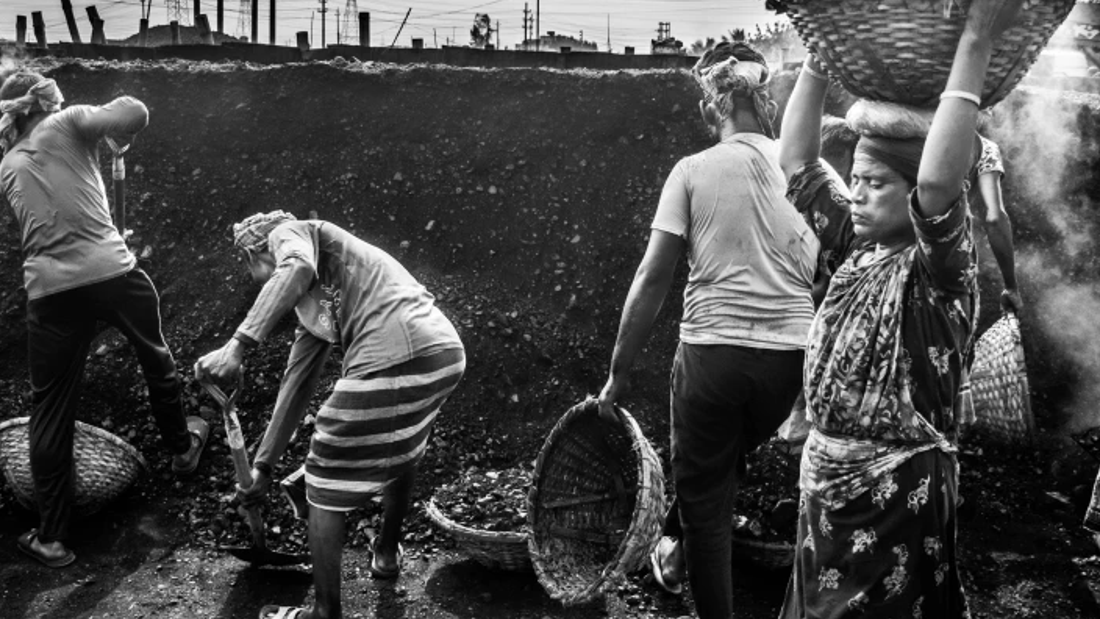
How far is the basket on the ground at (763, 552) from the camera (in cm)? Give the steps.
Edge pixels: (733, 549), (794, 558)
Real span ≈ 25.1 cm
Span in pixels = √((794 - 733)² + (558 - 549)²) = 62 px
Focal length ≈ 1010 px
Distance from the camera = focal length · real span / span in pixels = 1010 · 25.1 / 62 = 408.9 cm
